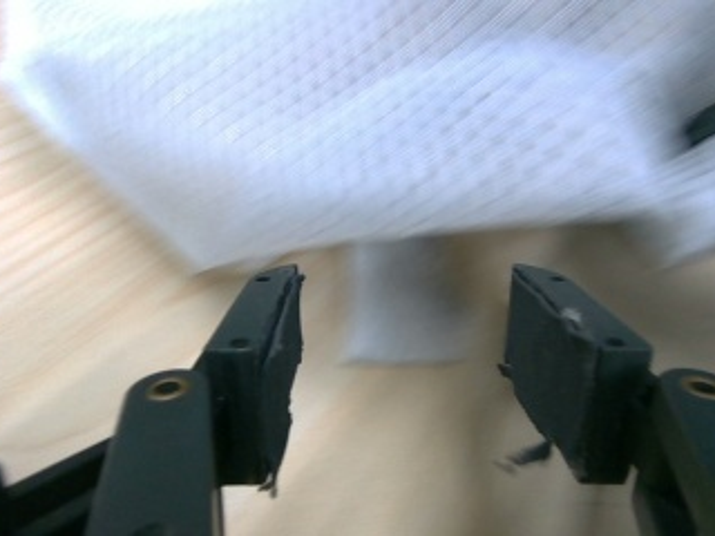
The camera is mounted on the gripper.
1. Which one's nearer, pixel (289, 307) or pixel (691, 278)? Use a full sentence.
For pixel (289, 307) versus pixel (691, 278), closer to the camera is pixel (289, 307).
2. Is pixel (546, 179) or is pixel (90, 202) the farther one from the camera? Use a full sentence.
Of the two, pixel (546, 179) and pixel (90, 202), the farther is pixel (90, 202).
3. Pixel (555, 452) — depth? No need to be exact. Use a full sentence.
Pixel (555, 452) sits 0.17 metres from the camera.
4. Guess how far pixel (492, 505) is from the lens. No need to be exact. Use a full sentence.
The picture puts pixel (492, 505) at a depth of 0.15 metres.
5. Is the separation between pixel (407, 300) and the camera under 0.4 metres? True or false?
True
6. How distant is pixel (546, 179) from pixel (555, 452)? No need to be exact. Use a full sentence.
The distance of pixel (555, 452) from pixel (546, 179) is about 0.10 metres.
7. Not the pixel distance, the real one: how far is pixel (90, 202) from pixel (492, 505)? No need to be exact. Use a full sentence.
Pixel (90, 202) and pixel (492, 505) are 0.19 metres apart.
